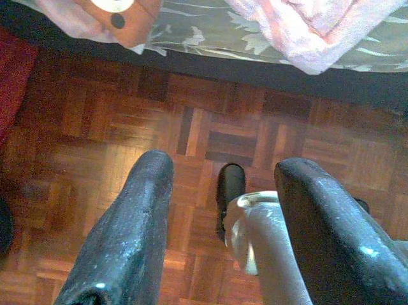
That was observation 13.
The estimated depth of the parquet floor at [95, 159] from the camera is sixty-eight centimetres.
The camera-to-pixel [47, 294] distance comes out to sixty-nine centimetres.
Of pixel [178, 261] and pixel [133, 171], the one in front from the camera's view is pixel [133, 171].
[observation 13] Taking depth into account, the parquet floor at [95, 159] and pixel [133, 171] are sixty-six centimetres apart.
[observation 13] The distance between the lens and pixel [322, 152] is seventy centimetres.
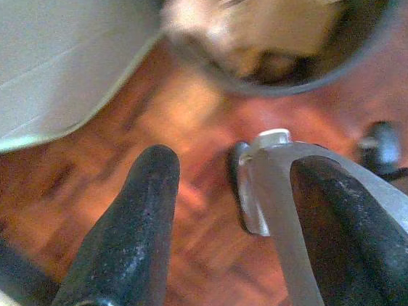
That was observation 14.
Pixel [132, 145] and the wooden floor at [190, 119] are fifteen centimetres apart.
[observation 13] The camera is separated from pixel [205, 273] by sixty-nine centimetres.
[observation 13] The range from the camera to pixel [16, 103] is sixty-three centimetres.
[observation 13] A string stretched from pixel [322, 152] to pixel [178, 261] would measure forty-nine centimetres.
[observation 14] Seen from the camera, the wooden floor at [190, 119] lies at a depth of sixty-five centimetres.
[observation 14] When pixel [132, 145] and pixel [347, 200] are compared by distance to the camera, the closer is pixel [347, 200].
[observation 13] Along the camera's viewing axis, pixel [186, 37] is forty centimetres out.
